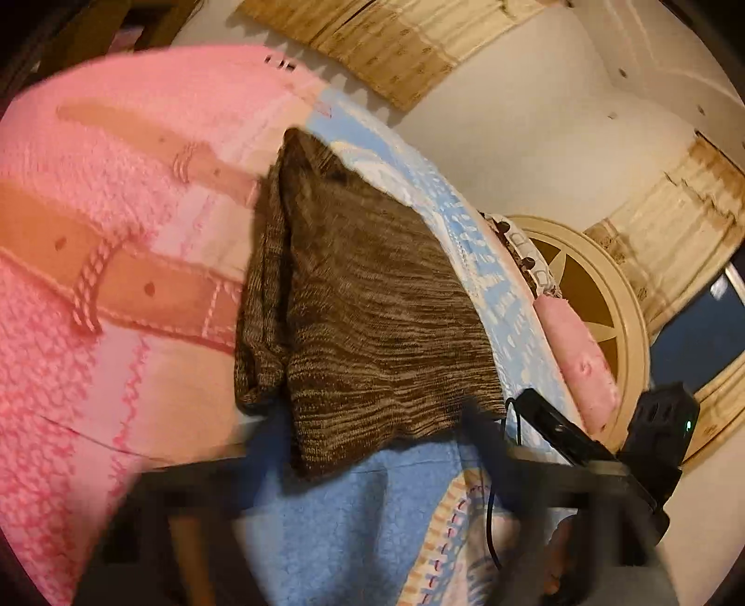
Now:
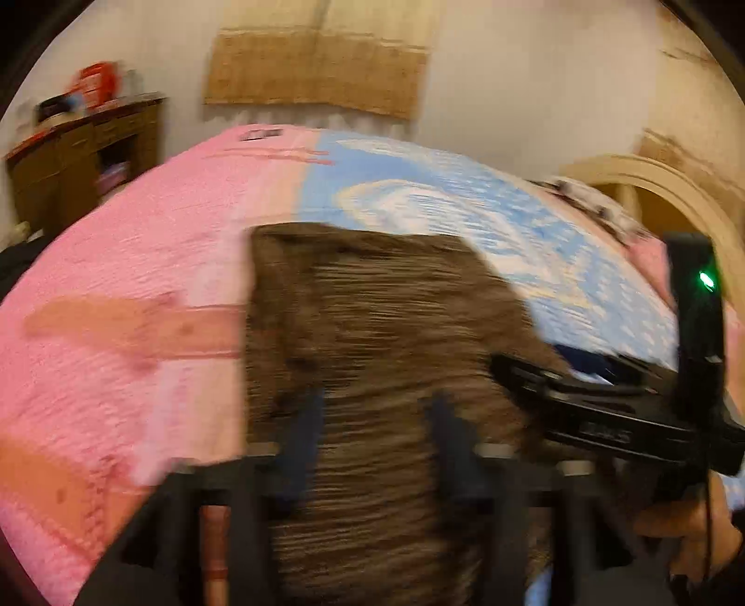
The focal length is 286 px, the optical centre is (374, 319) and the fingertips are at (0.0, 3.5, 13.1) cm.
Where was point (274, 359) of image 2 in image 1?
[282, 223]
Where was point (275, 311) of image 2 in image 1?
[291, 192]
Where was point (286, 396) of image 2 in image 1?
[285, 256]
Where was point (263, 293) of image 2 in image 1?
[282, 178]
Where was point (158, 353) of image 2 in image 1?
[193, 178]
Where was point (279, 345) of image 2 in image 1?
[289, 211]
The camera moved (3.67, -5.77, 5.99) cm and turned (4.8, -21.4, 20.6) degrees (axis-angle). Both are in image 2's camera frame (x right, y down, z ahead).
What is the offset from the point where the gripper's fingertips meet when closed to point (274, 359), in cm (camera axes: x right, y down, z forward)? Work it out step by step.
Match in image 1: (282, 223)
Lens distortion: too large to triangulate
Depth by eye ≈ 12.7 cm
Right of the camera ≈ -4.7 cm
Down from the camera ≈ 1.8 cm
From the fingertips = (right, down, depth) − fingertips = (-4.7, 1.8, 12.7) − (0.0, 3.5, 13.1) = (-4.7, -1.7, -0.4) cm
Would closing now pinch that exact spot? maybe
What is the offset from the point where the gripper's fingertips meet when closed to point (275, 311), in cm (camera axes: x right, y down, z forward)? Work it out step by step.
Match in image 1: (291, 192)
Lens distortion: too large to triangulate
Depth by eye ≈ 14.3 cm
Right of the camera ≈ -5.2 cm
Down from the camera ≈ -0.5 cm
From the fingertips = (right, down, depth) − fingertips = (-5.2, -0.5, 14.3) − (0.0, 3.5, 13.1) = (-5.2, -4.0, 1.2) cm
Would closing now pinch that exact spot? no
